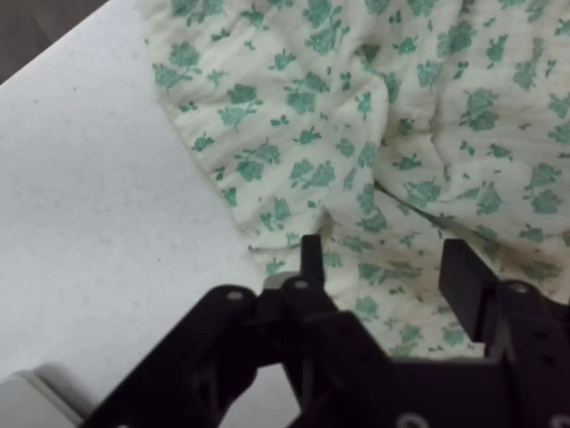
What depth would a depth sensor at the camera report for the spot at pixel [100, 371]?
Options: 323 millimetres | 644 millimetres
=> 323 millimetres
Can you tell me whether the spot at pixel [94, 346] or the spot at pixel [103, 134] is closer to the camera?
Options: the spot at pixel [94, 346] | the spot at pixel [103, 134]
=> the spot at pixel [103, 134]
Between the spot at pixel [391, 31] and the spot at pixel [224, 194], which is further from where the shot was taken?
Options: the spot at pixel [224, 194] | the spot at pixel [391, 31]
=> the spot at pixel [224, 194]
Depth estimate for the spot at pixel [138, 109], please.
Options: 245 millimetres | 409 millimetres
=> 245 millimetres
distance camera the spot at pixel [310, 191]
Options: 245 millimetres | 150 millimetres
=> 245 millimetres
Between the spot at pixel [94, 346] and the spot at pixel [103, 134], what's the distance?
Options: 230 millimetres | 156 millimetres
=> 156 millimetres
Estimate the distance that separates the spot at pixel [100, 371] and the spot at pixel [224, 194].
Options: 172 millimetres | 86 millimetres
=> 172 millimetres
